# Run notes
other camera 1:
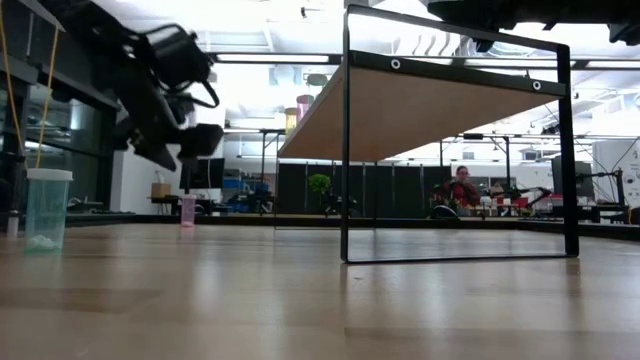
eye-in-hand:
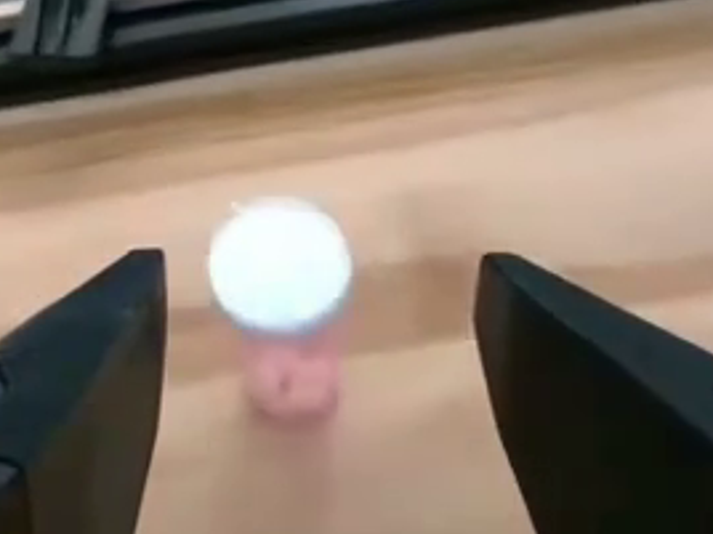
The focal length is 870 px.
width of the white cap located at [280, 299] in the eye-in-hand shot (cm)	2.5
